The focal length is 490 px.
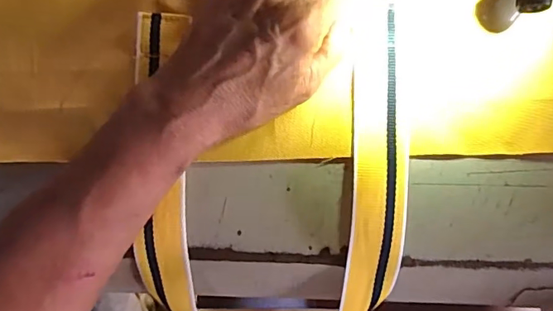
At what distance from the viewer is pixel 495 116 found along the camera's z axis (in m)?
0.30

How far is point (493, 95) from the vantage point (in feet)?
0.99

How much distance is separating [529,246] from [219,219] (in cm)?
19.6

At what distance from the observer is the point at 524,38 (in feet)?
0.99

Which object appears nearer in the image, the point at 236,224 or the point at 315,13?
the point at 315,13

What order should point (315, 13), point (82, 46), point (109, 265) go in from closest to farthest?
point (315, 13) → point (109, 265) → point (82, 46)

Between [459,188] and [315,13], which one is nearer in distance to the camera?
[315,13]

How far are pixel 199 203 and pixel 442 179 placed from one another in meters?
0.15

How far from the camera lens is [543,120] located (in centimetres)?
29.9

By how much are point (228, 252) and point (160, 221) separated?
0.153 feet

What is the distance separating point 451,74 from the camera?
11.89 inches

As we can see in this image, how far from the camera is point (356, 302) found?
31.3cm

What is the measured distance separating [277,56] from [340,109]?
65 millimetres

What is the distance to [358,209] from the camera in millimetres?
293

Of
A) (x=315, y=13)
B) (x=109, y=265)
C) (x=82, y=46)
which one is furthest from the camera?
(x=82, y=46)

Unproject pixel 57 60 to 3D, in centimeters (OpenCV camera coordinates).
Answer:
(-13.7, -5.9, 31.5)

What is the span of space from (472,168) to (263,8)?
0.16 meters

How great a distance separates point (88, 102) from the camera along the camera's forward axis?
313mm

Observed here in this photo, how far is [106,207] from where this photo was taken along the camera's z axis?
0.858ft

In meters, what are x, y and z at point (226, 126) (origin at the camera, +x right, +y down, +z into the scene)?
(-0.028, -0.016, 0.274)

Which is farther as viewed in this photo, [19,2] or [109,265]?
[19,2]

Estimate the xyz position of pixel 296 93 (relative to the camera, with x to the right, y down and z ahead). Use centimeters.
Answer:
(1.2, -3.5, 27.9)

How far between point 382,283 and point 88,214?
0.18m
